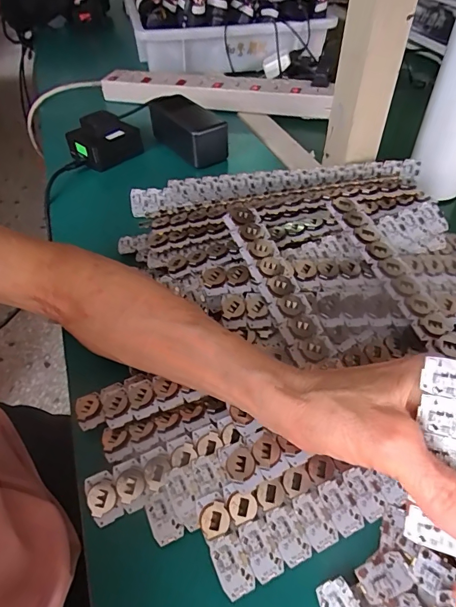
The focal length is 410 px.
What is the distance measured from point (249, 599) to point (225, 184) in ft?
1.165

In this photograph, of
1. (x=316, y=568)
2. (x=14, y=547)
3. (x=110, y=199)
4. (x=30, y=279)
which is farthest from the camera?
(x=110, y=199)

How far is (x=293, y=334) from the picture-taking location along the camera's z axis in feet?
0.946

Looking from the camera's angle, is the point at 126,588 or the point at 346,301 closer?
the point at 126,588

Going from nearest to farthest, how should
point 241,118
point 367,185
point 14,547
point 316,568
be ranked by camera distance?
point 316,568 → point 14,547 → point 367,185 → point 241,118

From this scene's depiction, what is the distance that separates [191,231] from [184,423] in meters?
0.181

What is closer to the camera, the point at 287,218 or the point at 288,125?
the point at 287,218

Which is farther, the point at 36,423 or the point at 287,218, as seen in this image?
the point at 36,423

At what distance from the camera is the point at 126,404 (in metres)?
0.282

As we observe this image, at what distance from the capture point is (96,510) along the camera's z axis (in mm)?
247

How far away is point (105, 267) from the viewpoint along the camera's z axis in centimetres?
30.0

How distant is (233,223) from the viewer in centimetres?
33.6

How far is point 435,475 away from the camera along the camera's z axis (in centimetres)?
17.6

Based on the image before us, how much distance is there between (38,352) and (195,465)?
116.8cm

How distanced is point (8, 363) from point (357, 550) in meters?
1.259

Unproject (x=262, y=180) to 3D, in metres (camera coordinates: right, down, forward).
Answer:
(0.035, -0.128, 0.424)

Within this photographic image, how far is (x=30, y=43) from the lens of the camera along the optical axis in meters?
0.996

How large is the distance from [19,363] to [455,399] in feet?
4.280

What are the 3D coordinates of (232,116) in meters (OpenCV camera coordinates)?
(0.007, -0.291, 0.638)

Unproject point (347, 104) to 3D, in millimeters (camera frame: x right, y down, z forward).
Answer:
(114, -189, 391)

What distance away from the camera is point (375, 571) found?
21.7 cm

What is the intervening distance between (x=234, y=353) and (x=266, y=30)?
688 mm

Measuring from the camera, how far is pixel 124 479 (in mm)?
253
